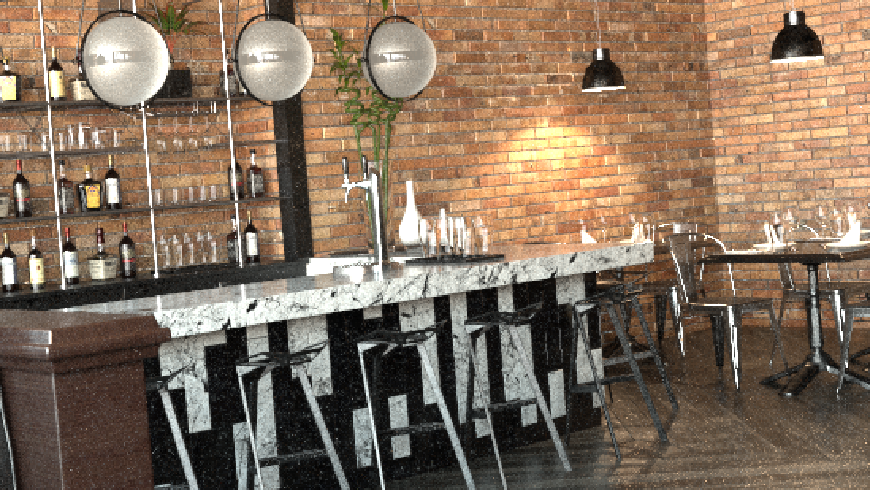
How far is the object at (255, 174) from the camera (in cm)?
808.6
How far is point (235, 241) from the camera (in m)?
7.946
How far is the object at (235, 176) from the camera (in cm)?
800.1
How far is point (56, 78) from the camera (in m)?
7.231
